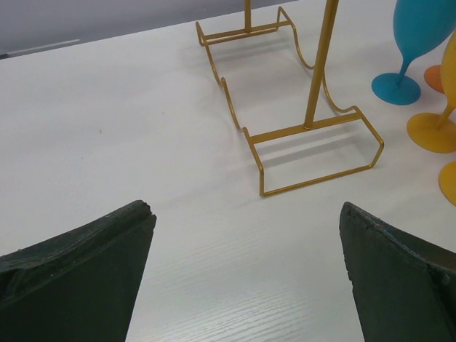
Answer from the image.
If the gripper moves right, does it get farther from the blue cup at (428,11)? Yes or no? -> no
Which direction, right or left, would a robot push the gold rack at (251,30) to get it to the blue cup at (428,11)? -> right
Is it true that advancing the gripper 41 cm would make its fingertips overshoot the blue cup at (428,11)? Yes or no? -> yes
